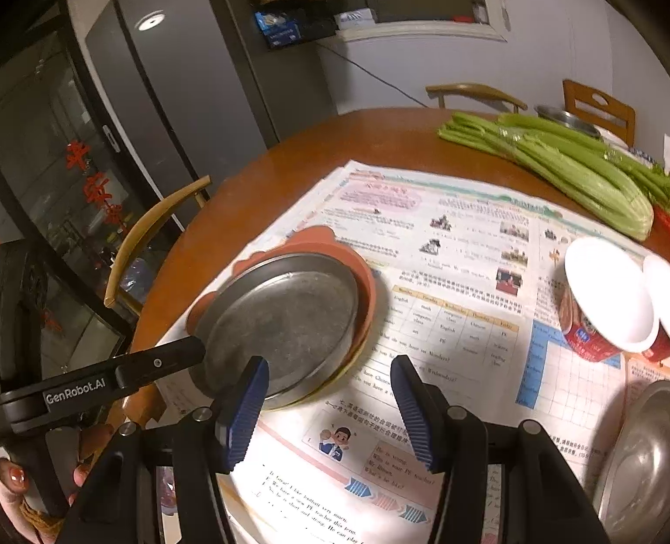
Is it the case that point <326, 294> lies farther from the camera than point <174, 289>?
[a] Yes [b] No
[b] No
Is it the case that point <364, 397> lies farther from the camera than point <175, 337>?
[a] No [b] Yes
[a] No
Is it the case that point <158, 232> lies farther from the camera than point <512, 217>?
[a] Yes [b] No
[a] Yes
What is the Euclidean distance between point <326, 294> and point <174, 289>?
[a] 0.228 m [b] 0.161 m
[a] 0.228 m
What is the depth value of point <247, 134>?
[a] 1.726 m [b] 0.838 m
[b] 0.838 m
